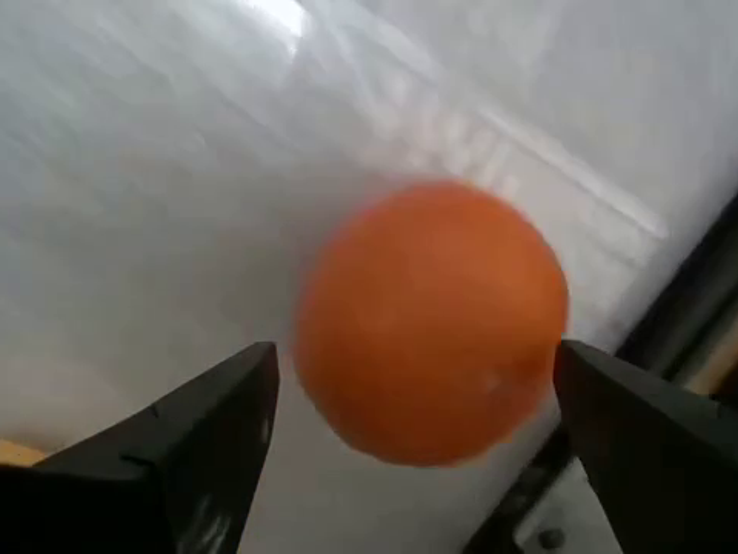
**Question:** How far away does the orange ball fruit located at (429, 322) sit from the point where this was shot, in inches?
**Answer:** 4.6

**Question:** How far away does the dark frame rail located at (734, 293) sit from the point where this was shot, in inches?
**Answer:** 7.8

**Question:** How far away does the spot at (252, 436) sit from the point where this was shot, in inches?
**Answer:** 3.5

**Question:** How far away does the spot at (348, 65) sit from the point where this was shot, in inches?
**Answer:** 6.5

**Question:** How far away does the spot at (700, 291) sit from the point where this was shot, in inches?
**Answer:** 7.6

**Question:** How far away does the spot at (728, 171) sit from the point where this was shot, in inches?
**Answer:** 7.6

